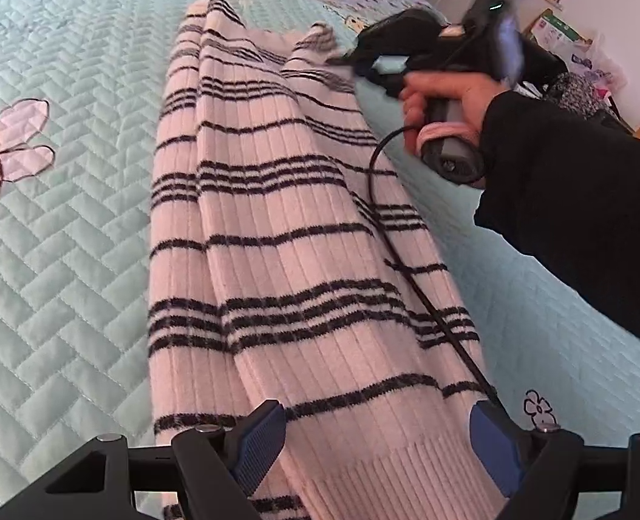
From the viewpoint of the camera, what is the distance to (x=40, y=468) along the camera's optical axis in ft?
0.445

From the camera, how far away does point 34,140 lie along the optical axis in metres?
0.247

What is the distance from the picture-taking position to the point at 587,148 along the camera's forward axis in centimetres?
23.0

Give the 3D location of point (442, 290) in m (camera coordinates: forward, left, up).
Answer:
(0.254, -0.071, -0.017)

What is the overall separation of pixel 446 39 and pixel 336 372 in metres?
0.272

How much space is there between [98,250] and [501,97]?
26.3cm

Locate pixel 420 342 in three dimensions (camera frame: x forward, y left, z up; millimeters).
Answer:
(221, -50, -41)

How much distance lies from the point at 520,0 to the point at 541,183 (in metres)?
2.753

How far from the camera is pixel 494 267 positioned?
1.212 feet

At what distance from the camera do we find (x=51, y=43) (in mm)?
324

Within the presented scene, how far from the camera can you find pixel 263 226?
0.742 feet

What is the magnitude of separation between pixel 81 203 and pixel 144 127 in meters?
0.092

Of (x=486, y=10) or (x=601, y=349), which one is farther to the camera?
(x=601, y=349)

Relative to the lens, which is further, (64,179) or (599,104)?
(599,104)

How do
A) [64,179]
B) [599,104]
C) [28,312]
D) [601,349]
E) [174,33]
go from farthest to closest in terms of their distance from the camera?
[599,104], [174,33], [601,349], [64,179], [28,312]

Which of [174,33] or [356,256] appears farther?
[174,33]

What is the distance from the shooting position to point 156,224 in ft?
0.729

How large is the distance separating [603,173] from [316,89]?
0.242 m

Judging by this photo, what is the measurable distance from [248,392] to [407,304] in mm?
103

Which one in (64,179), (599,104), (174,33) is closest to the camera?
(64,179)

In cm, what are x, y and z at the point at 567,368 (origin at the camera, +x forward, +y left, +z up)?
(31.7, -19.8, -8.6)

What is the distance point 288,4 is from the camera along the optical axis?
668 mm

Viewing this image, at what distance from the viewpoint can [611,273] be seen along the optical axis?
0.732 feet
